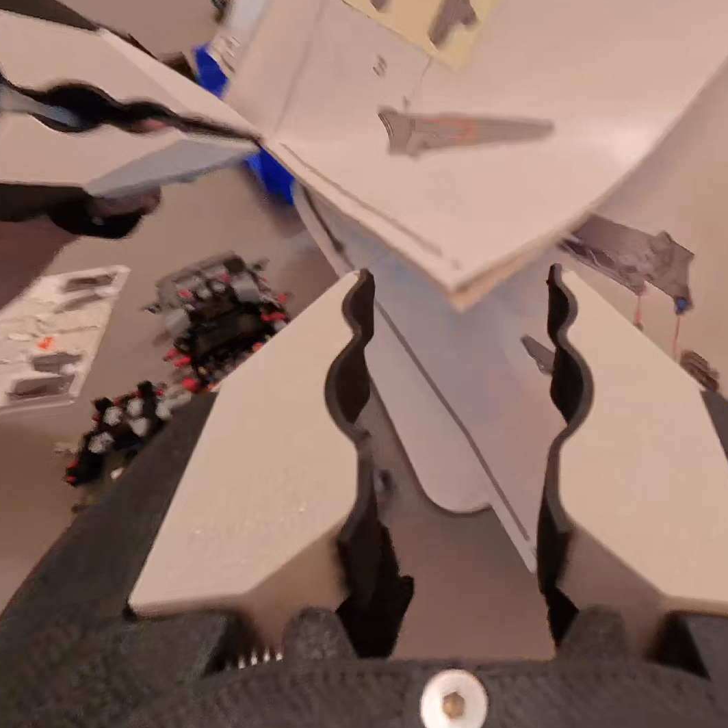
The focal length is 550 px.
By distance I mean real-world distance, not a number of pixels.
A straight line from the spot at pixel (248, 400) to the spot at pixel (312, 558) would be 33 mm long.
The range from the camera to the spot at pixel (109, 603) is 69 mm.
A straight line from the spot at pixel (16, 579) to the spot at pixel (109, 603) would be 414 mm long.
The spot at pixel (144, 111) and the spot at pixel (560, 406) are 198 mm apart.
